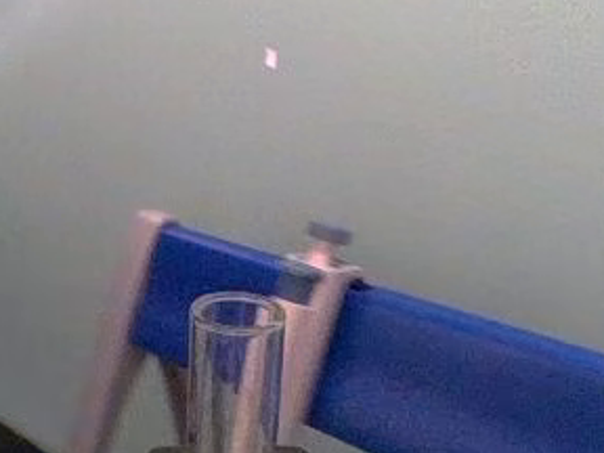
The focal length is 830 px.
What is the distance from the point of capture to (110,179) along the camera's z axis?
24.62 inches

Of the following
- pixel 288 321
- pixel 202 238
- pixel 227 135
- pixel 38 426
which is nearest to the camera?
pixel 288 321

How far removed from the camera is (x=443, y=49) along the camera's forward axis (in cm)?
45.1

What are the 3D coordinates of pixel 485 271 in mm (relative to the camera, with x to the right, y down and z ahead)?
(95, 24, 454)

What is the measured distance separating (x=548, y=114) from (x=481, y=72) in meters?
0.041

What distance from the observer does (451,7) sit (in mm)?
446

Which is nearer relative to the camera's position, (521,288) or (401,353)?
(401,353)

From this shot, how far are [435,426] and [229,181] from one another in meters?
0.259

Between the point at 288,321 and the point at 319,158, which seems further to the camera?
the point at 319,158

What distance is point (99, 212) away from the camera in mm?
639

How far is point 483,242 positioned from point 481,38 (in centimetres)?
10.6

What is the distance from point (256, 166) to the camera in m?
0.538

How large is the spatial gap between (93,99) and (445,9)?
0.973ft

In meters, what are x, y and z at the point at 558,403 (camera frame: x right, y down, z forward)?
(0.092, 0.064, 0.316)

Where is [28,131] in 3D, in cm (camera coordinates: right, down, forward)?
(-23.3, -8.2, 68.1)

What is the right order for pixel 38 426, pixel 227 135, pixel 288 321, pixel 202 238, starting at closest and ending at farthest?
pixel 288 321 → pixel 202 238 → pixel 227 135 → pixel 38 426

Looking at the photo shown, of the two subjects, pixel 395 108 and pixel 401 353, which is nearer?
pixel 401 353

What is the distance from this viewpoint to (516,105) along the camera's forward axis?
0.433 meters

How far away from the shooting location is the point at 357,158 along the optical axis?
1.615ft

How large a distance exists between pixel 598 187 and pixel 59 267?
17.16 inches

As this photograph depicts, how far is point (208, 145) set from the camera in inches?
22.08

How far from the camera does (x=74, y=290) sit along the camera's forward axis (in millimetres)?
669

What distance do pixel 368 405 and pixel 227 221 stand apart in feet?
0.752
